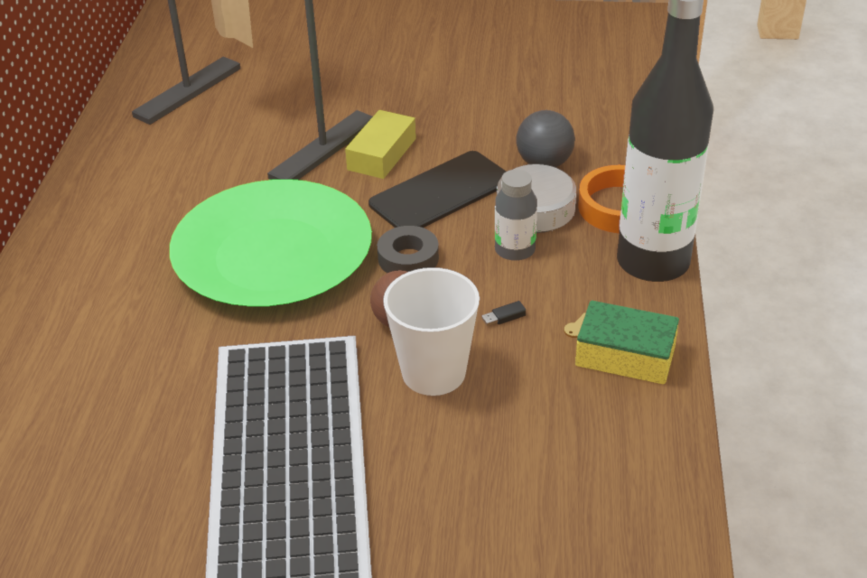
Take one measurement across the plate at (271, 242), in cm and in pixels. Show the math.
Physical size ≈ 20.9 cm
Edges: (169, 255), (370, 230)
Size in pixels = √((370 − 169)² + (255 − 230)²) = 203 px
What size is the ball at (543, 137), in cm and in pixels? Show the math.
Physical size ≈ 6.5 cm
Edges: (516, 135), (574, 141)
Size in pixels = √((574 − 516)² + (141 − 135)²) = 58 px
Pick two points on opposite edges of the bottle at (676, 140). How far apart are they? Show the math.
Physical size ≈ 7.4 cm
Edges: (629, 135), (708, 144)
Size in pixels = √((708 − 629)² + (144 − 135)²) = 80 px
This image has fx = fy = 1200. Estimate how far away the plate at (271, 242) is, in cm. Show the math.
Depth = focal length × physical size / size in pixels = 1200 × 20.9 / 203 = 123.5 cm
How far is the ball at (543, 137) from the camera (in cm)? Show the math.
Depth = focal length × physical size / size in pixels = 1200 × 6.5 / 58 = 134.5 cm
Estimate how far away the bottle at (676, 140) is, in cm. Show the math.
Depth = focal length × physical size / size in pixels = 1200 × 7.4 / 80 = 111.0 cm
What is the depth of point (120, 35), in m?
1.60
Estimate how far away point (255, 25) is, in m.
1.64
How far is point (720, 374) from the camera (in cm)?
216.2
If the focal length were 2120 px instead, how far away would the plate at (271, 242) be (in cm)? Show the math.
Depth = focal length × physical size / size in pixels = 2120 × 20.9 / 203 = 218.3 cm
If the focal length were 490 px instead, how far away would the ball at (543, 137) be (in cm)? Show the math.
Depth = focal length × physical size / size in pixels = 490 × 6.5 / 58 = 54.9 cm
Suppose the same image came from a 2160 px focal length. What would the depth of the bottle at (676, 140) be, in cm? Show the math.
Depth = focal length × physical size / size in pixels = 2160 × 7.4 / 80 = 199.8 cm
